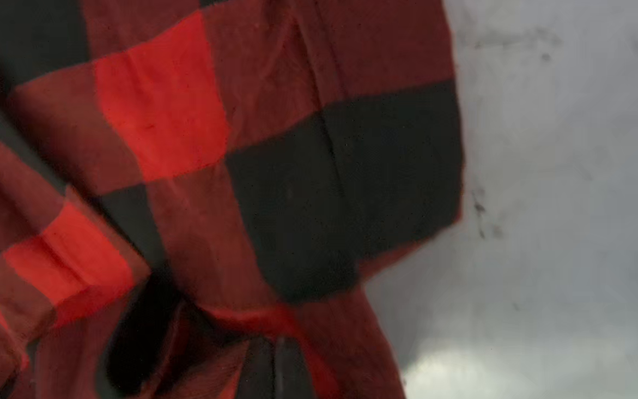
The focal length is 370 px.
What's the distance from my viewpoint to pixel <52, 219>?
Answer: 12.5 cm
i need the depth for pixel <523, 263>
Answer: 10.8 cm
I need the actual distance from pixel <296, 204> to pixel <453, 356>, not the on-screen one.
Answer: 6.1 cm
